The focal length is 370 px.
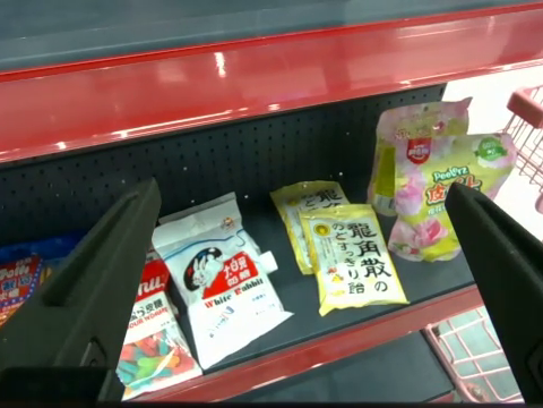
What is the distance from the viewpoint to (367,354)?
88.9 cm

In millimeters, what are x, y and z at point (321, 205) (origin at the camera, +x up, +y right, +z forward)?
(-4, 90, 664)

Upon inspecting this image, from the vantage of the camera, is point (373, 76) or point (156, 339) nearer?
point (373, 76)

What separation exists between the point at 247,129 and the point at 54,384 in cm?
56.6

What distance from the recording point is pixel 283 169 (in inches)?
26.80

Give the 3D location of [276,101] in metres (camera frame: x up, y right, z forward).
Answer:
(0.058, 0.003, 0.210)

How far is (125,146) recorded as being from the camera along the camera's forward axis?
557mm

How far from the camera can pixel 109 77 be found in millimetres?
185

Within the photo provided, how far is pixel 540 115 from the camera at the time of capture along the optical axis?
0.529m

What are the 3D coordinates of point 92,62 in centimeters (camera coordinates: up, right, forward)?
(6.8, -8.7, 18.2)

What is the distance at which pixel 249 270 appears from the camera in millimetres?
543

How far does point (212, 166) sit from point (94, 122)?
0.441 m

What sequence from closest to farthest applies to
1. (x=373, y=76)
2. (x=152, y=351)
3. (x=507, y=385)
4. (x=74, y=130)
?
(x=74, y=130) → (x=373, y=76) → (x=152, y=351) → (x=507, y=385)

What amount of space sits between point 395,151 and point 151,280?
388 mm

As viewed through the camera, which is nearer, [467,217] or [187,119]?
[467,217]

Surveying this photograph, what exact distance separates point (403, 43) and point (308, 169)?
48.0cm

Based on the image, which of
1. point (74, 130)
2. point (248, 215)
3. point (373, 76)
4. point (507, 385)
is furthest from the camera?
point (507, 385)

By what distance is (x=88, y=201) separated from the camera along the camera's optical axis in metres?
0.594

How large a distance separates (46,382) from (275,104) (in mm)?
175

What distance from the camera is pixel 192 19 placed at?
206mm

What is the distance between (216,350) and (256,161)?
31.7 cm

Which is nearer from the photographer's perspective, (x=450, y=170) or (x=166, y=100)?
(x=166, y=100)

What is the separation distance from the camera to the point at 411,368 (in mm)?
867
